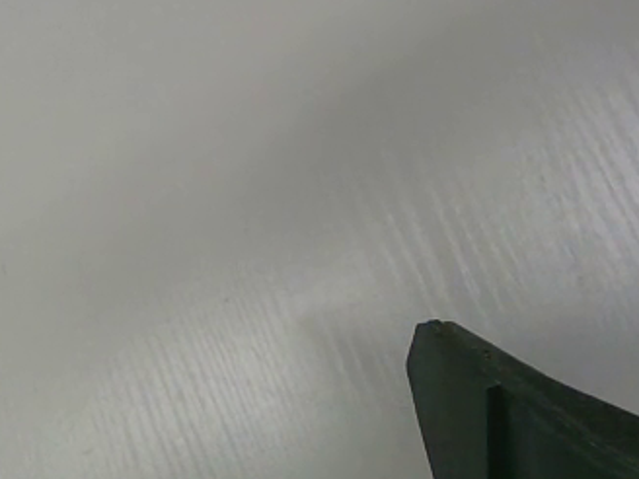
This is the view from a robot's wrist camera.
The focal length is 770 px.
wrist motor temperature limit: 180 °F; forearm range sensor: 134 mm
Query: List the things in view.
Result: A pale grey surface and a dark, angular part
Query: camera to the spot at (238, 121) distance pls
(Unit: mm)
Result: Approx. 249 mm
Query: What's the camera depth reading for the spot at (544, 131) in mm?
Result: Approx. 221 mm
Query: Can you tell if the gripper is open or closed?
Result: No, only one dark finger-like part shows at the edge, so it isn't clear.
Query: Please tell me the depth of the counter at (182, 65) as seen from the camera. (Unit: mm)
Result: Approx. 258 mm
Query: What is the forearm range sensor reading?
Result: 134 mm
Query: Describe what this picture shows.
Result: A blurry close view of a plain, pale grey surface with faint streaks of light, and a dark angular part poking in at the lower right.
